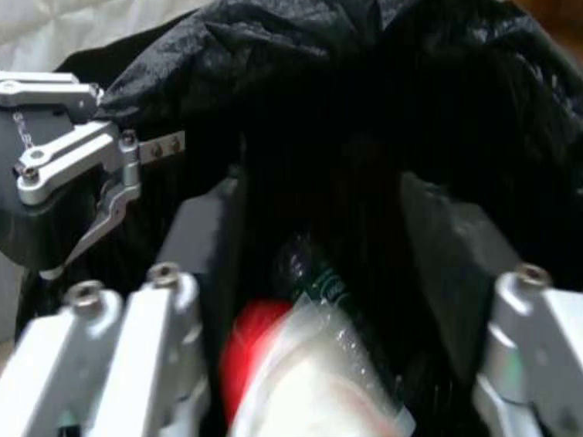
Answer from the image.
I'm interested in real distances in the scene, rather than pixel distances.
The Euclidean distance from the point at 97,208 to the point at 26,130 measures 4.1 centimetres.
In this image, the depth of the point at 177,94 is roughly 19.2 centimetres.
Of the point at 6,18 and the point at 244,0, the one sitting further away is the point at 6,18.
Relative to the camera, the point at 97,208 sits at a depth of 18.9 centimetres.
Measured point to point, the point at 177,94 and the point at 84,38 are 38.2 centimetres apart.
